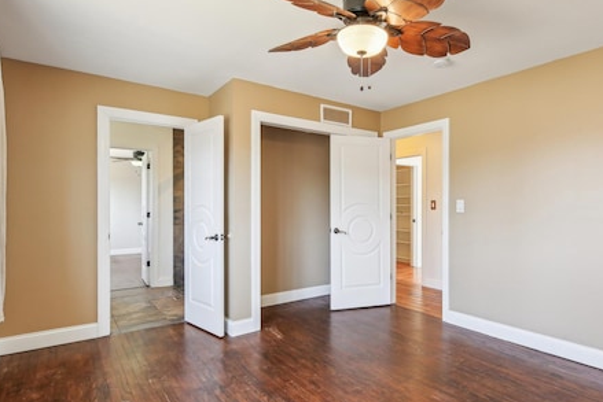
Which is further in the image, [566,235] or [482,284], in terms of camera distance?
[482,284]

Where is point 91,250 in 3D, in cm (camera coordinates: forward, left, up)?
(354, 189, -46)

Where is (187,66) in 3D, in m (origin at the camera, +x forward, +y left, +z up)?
(3.30, 0.96, 1.15)

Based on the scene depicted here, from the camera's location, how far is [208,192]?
371 centimetres

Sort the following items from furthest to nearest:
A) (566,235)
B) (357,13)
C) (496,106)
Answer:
(496,106) > (566,235) > (357,13)

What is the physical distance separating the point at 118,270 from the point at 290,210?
4094mm

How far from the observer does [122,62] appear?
3.26 metres

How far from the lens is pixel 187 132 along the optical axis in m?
4.02

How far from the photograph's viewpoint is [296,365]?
2811mm

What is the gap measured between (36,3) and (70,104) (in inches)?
48.0

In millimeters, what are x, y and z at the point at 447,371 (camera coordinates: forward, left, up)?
(2607, -1090, -1267)

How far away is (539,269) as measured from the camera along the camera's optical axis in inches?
116

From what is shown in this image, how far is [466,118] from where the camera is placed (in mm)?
3556

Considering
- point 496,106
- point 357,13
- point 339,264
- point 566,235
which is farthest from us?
point 339,264

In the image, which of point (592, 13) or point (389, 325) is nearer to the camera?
point (592, 13)

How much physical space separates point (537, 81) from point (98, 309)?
4403 millimetres

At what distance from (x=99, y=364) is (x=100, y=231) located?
3.90 ft

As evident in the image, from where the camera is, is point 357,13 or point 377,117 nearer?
point 357,13

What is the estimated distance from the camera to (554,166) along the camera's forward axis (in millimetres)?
2867

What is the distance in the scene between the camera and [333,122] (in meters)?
4.20

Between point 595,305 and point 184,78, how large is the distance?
13.1 ft

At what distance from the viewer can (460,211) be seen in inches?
142

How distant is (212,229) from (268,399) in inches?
69.0
